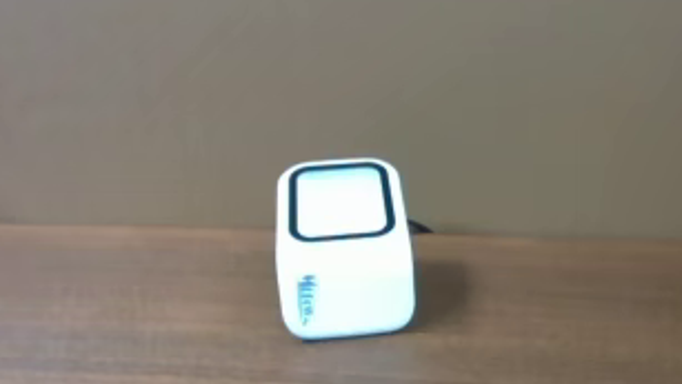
Do you think the spot at pixel (380, 269) or the spot at pixel (14, 209) is closer to the camera? -> the spot at pixel (380, 269)
Which is nearer in depth, the spot at pixel (18, 43) or the spot at pixel (396, 18)? -> the spot at pixel (396, 18)
How far is the spot at pixel (292, 243) from where the picture was taken? -> approx. 492 mm
How far into the scene is the spot at pixel (589, 169), counting from the camera? -> approx. 586 mm
Depth of the spot at pixel (405, 103) from the viewer? -> approx. 610 mm
Next, the distance between the spot at pixel (18, 43) and the spot at pixel (380, 269). -> approx. 404 mm
